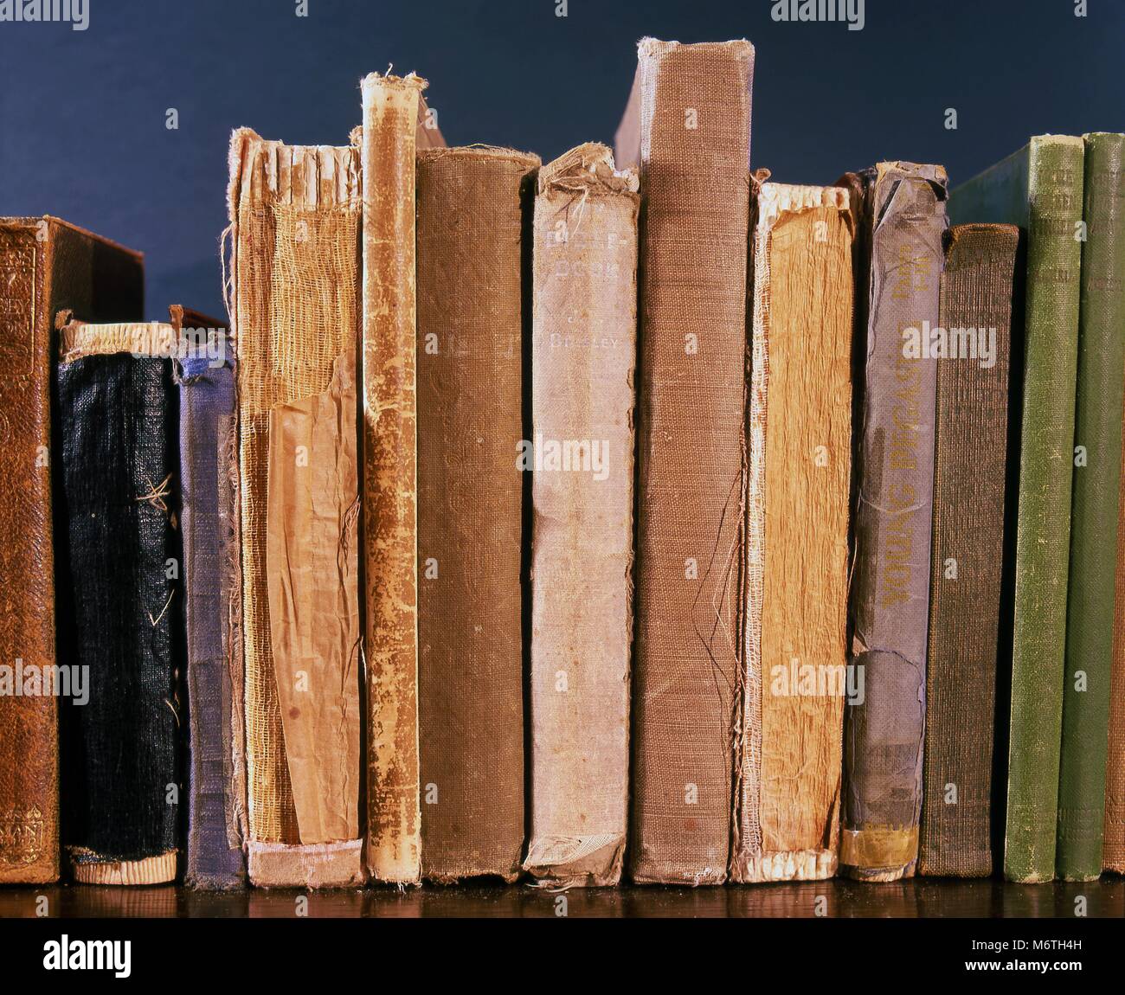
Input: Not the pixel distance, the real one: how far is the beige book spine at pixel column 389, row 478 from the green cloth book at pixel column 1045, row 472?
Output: It's about 0.176 m.
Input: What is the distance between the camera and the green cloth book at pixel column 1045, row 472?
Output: The green cloth book at pixel column 1045, row 472 sits about 0.347 m away.
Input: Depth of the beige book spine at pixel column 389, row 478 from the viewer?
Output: Somewhere near 0.336 m.
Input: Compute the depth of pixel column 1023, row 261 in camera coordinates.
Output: Approximately 0.351 m.
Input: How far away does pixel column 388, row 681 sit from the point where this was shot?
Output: 0.338 m from the camera.
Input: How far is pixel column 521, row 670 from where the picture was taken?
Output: Depth: 0.347 m.
